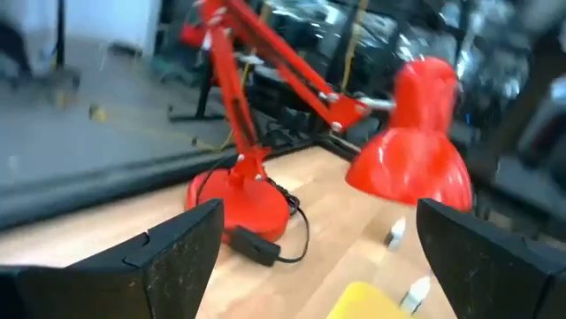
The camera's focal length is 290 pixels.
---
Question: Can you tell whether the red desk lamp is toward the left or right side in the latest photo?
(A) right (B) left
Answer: (A)

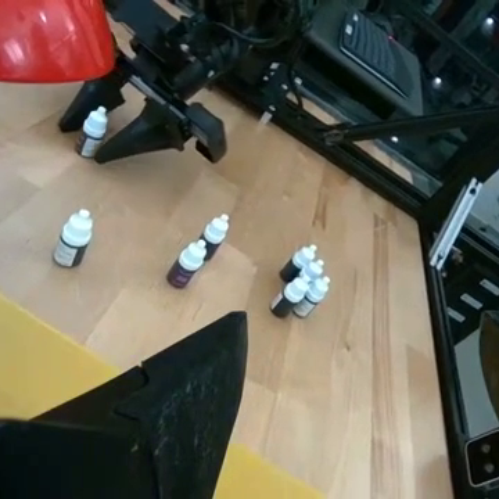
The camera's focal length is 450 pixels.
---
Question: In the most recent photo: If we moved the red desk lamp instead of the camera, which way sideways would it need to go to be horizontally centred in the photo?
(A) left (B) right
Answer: (B)

